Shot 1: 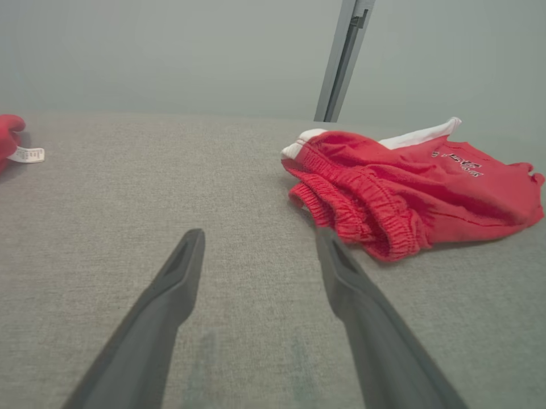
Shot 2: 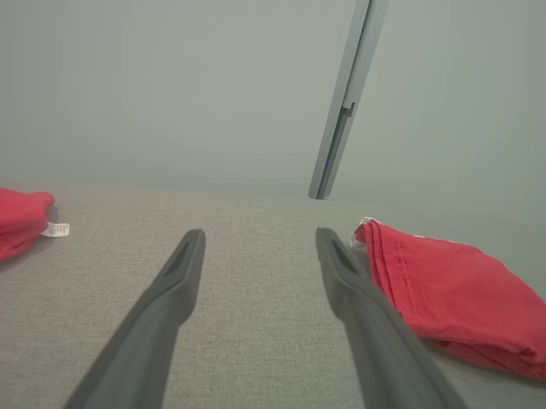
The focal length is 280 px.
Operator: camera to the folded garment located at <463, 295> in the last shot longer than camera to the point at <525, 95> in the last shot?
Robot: no
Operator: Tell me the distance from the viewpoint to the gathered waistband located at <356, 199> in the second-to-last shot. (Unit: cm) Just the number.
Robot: 20.0
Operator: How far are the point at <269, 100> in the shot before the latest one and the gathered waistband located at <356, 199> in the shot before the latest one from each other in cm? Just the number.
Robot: 53.4
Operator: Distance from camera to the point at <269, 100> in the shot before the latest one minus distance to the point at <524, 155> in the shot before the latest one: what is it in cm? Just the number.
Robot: 24.5
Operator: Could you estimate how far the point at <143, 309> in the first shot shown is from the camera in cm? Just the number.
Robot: 6.7
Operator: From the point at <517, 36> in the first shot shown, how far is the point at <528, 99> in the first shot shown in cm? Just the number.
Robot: 20.6
